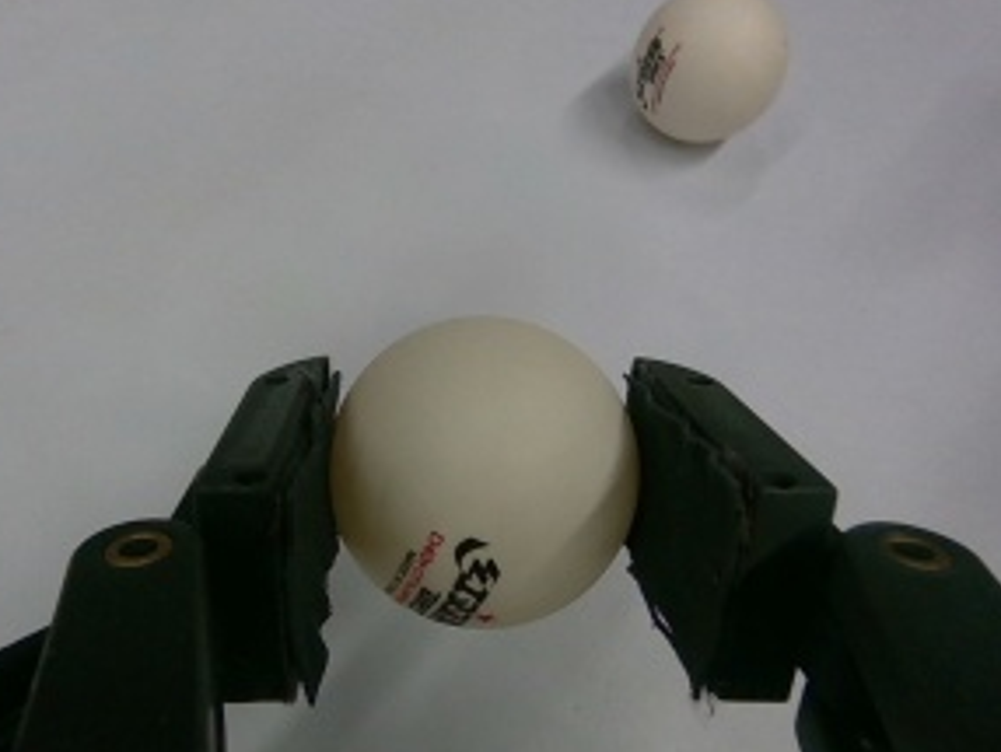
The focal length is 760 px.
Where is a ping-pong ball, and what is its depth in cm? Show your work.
Position in the image: (712, 43)
Edge pixels: (635, 62), (785, 62)
Apparent size = 785 - 635 = 150 px
True size ≈ 3.8 cm
Distance = focal length · true size / apparent size = 760 · 3.8 / 150 = 19.3 cm
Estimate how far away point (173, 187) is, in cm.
21.0
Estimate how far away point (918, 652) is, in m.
0.055
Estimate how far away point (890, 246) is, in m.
0.203
